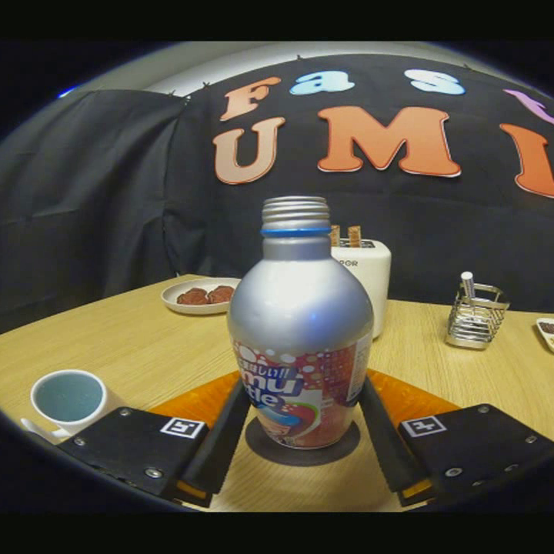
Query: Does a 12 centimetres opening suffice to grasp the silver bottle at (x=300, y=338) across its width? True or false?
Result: True.
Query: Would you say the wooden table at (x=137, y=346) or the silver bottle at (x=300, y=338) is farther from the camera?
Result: The wooden table.
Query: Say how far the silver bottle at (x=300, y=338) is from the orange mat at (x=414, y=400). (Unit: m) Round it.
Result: 0.07 metres.
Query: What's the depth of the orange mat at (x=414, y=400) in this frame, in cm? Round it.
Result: 10 centimetres.
